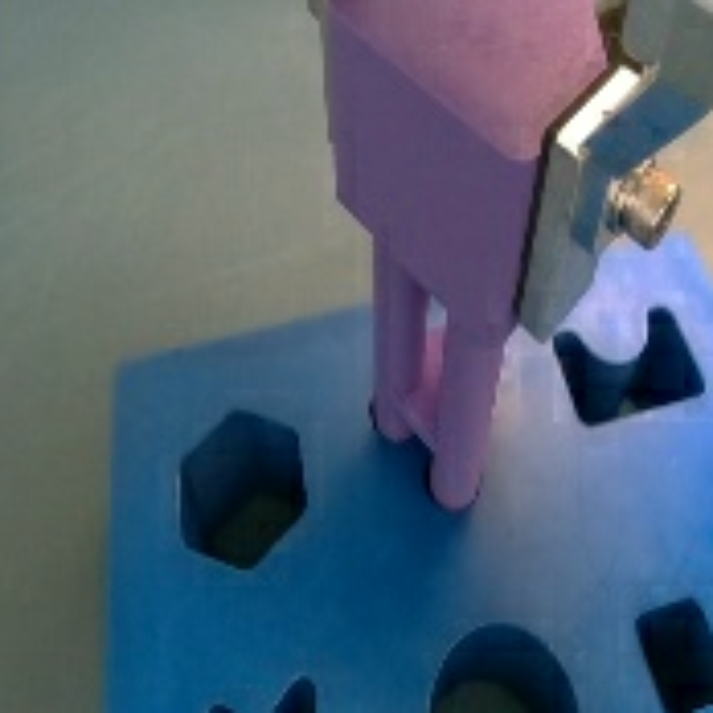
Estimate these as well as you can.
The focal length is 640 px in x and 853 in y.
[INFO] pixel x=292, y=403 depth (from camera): 8.8 inches.
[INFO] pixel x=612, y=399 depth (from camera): 9.5 inches.
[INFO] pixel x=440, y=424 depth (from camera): 7.2 inches.
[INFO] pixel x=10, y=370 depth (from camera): 11.5 inches.
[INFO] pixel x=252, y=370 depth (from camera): 9.0 inches.
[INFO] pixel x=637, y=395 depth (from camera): 10.2 inches.
